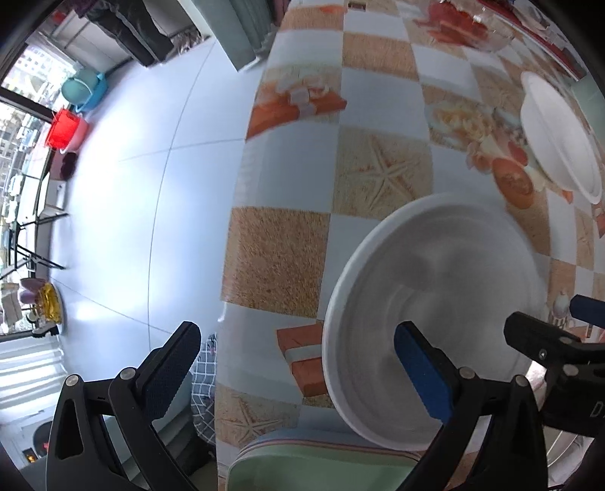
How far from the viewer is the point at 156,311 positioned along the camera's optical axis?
0.793m

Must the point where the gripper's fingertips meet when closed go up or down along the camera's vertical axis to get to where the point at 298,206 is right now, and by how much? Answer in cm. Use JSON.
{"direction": "up", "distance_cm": 6.6}

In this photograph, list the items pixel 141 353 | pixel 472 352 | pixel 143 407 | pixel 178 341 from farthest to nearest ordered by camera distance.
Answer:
pixel 141 353 > pixel 472 352 > pixel 178 341 > pixel 143 407

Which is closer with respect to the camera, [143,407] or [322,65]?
[143,407]

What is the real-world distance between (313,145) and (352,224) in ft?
0.189

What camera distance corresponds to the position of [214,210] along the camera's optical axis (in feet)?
2.528

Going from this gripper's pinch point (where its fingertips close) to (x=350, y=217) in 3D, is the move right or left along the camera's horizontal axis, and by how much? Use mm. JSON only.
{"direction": "right", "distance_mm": 32}

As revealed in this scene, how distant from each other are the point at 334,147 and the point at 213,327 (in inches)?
29.82

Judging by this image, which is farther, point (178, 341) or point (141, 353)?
point (141, 353)

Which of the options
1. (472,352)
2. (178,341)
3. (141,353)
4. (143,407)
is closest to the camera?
(143,407)

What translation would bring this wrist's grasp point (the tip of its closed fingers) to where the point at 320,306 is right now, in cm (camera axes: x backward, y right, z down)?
(-0.5, 1.4, -0.6)

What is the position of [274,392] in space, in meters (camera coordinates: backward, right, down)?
(-0.137, -0.015, 0.090)

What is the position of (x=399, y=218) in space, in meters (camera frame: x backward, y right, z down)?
(-0.087, 0.042, -0.016)

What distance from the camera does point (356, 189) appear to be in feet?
0.438

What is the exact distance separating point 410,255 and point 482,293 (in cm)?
6.6

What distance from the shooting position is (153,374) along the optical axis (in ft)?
0.205

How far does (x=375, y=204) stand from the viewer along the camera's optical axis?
0.132 metres

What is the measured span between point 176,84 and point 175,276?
1040mm

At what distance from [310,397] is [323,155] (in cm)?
15.7

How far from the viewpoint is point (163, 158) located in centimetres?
83.0

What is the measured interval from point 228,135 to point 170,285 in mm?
620

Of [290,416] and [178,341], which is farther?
[290,416]

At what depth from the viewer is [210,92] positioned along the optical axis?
81.7 centimetres

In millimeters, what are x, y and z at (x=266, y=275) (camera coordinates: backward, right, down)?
(-141, -19, 10)

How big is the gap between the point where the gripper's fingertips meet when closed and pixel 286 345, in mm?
22

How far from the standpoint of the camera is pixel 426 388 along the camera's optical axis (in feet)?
0.221

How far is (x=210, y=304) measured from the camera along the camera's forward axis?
754 mm
